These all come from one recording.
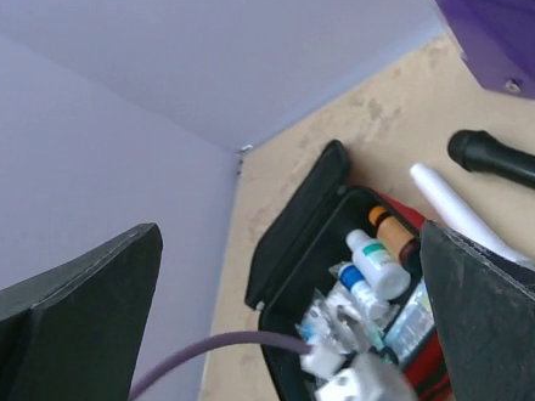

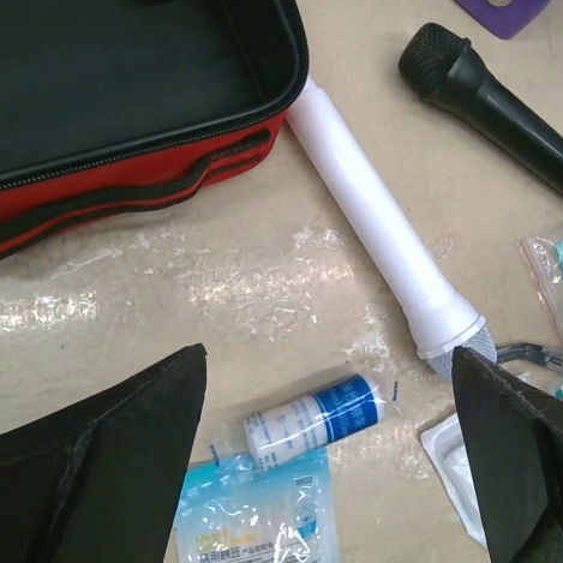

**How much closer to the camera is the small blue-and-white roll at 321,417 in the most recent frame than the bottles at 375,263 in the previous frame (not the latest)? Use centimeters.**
29.6

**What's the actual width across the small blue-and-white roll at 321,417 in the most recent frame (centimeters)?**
3.1

